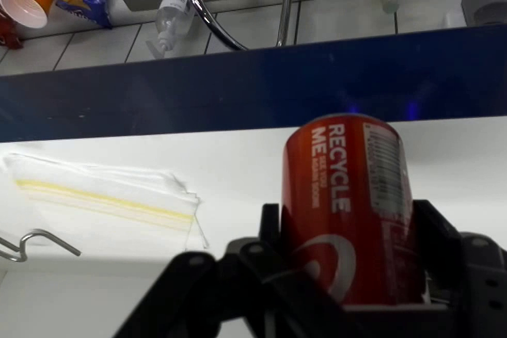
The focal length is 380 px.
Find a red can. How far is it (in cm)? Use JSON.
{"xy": [349, 211], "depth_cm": 13.6}
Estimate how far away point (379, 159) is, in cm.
14.8
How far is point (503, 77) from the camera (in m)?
0.21
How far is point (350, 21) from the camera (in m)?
0.79
